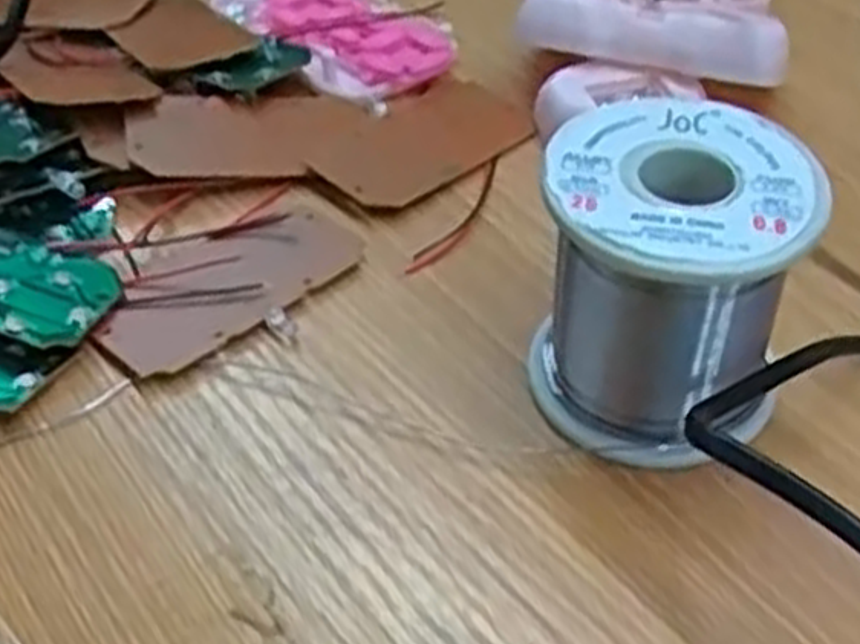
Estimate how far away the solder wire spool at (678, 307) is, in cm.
27.6
